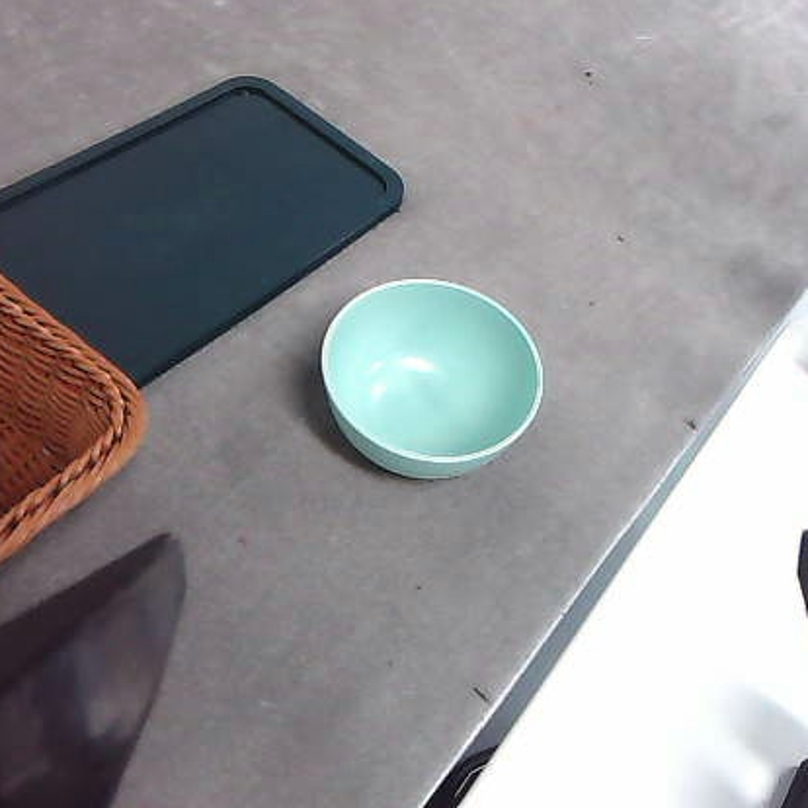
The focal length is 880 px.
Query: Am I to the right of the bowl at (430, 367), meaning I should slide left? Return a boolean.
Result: true
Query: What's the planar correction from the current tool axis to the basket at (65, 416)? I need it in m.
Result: 0.210 left, then 0.115 down
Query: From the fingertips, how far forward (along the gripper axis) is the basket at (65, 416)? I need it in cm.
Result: 28.7
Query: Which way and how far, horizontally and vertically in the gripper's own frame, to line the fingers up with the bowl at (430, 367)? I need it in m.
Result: 0.040 left, then 0.127 down
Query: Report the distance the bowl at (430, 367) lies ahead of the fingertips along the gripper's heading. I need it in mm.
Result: 379
